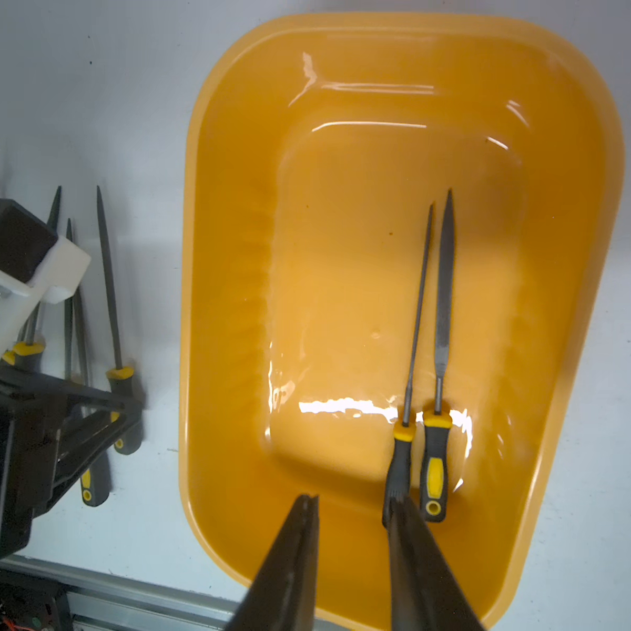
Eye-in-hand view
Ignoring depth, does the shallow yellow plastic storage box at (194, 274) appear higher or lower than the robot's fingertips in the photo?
higher
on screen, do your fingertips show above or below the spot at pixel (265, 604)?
above
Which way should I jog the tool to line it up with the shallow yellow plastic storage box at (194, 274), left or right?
left
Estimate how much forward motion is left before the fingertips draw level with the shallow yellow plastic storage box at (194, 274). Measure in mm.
94
